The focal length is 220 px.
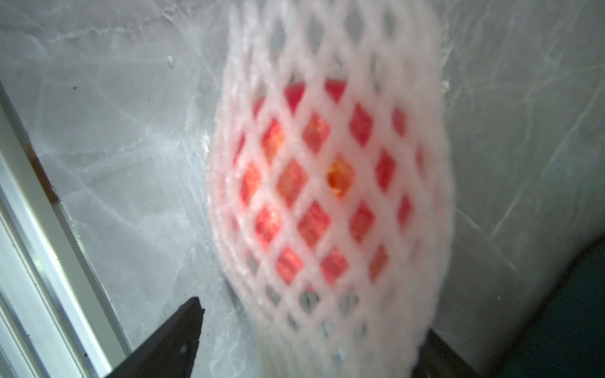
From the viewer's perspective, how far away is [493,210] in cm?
11.0

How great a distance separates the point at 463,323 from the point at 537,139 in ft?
0.298

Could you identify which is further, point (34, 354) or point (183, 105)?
point (34, 354)

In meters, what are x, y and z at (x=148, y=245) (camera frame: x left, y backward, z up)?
(0.083, -0.114, -0.028)

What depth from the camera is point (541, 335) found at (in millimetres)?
109

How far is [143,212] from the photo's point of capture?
4.39 inches

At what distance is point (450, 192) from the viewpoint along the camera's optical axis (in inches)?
4.25

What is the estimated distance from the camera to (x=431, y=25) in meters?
0.098

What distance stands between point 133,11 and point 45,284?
0.485ft

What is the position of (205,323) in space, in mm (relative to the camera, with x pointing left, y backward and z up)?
(54, -120, -69)

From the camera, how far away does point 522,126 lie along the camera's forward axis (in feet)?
0.343

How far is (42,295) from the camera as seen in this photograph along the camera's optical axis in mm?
121

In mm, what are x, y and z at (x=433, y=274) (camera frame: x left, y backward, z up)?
(-64, -111, -39)

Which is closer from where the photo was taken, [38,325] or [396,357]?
[396,357]

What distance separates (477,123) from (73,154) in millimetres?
200

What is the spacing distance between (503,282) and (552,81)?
90 mm

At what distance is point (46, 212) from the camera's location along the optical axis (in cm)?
11.5

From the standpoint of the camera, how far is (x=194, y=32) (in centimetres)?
9.9

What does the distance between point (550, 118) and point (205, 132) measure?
0.529 ft

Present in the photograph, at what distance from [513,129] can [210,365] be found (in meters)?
0.193

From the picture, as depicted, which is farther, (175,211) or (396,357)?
(175,211)
